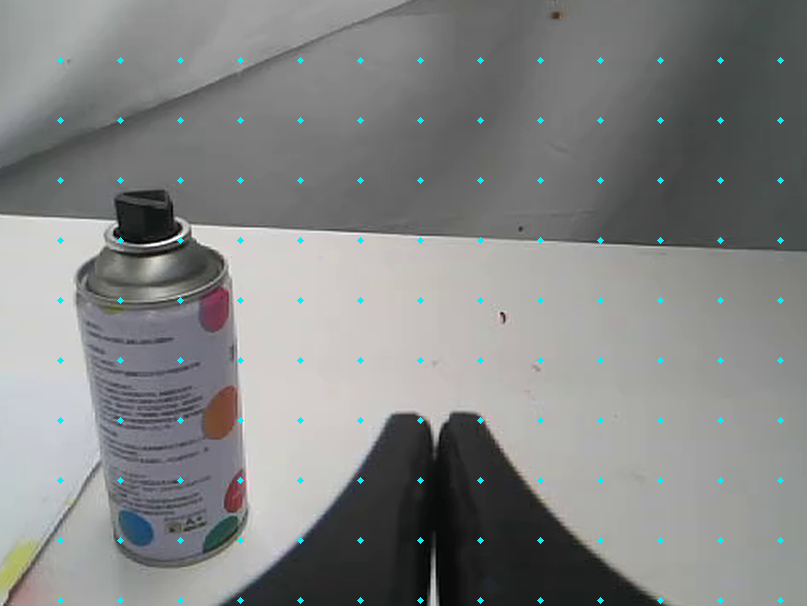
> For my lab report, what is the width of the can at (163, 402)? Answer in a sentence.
Edge to edge, the can at (163, 402) spans 2.3 in.
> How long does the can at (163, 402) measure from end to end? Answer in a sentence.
Judging from the image, the can at (163, 402) is about 6.5 in long.
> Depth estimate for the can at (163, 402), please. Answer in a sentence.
The camera's distance to the can at (163, 402) comes out to 13.1 in.
